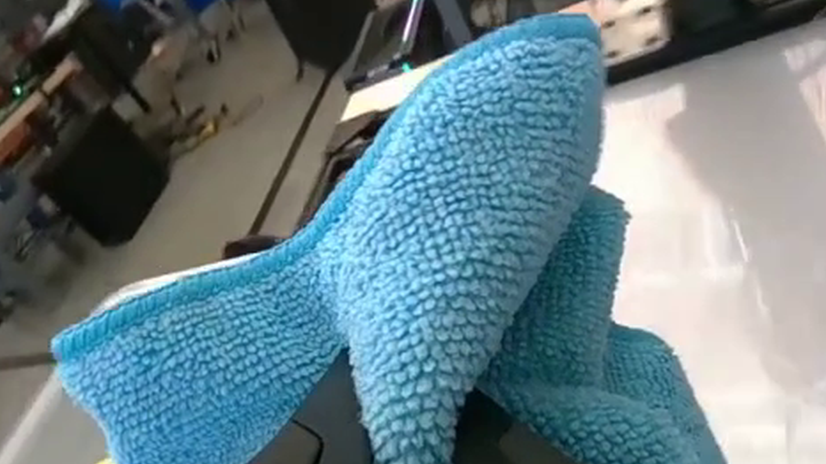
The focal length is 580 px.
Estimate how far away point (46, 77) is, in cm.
362.3
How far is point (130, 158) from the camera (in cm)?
346.1
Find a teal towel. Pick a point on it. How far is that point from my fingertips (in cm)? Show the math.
Where the fingertips would meet: pixel (388, 380), depth ≈ 11.0 cm
Teal towel: pixel (447, 268), depth ≈ 8.4 cm
Forward = object depth - fingertip depth = 8.4 - 11.0 = -2.6 cm
Right of the fingertips ≈ 0.6 cm
Down from the fingertips ≈ -2.1 cm
Distance = √(forward² + right² + down²) = √((-2.6)² + 0.6² + (-2.1)²) = 3.4 cm
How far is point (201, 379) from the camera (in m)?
0.109
